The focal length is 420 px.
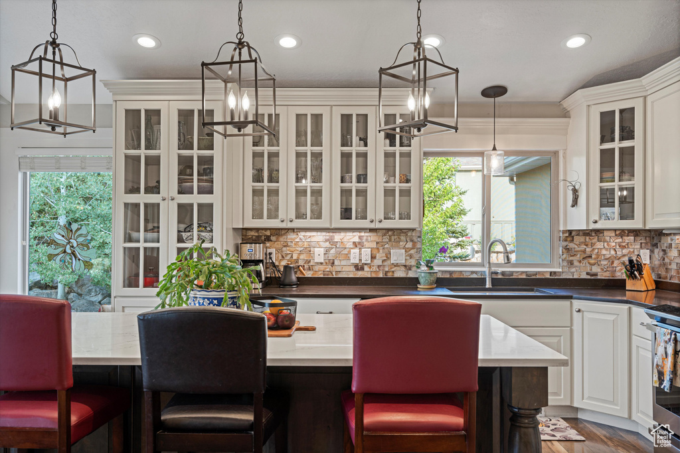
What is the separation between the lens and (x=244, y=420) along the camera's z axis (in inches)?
51.7

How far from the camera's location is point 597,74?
312 centimetres

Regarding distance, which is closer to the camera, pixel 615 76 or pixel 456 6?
pixel 456 6

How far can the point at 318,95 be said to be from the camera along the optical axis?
3.30 meters

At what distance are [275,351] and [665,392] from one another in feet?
7.55

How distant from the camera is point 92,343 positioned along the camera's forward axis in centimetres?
159

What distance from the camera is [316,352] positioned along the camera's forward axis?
56.2 inches

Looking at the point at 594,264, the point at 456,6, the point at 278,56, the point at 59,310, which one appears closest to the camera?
the point at 59,310

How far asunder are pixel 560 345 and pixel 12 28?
14.0ft

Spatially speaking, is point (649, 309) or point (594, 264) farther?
point (594, 264)

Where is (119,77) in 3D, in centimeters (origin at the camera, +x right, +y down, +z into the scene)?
(-172, -117, 328)

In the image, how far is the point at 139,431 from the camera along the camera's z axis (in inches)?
68.0

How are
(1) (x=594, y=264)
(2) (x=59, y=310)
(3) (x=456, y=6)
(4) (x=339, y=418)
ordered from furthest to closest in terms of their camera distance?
(1) (x=594, y=264), (3) (x=456, y=6), (4) (x=339, y=418), (2) (x=59, y=310)

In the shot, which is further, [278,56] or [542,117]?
[542,117]

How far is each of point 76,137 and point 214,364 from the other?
3314 millimetres

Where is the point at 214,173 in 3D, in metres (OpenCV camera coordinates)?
(-0.95, -0.40, 3.18)

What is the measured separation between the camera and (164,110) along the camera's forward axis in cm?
321

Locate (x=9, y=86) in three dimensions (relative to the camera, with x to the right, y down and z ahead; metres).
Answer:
(-2.68, -1.14, 3.39)

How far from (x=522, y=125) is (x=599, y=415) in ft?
7.52

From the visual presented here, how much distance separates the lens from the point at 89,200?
376cm

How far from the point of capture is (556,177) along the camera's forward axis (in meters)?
3.62

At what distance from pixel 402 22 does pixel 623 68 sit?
1.73 metres

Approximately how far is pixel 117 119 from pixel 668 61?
4029 mm
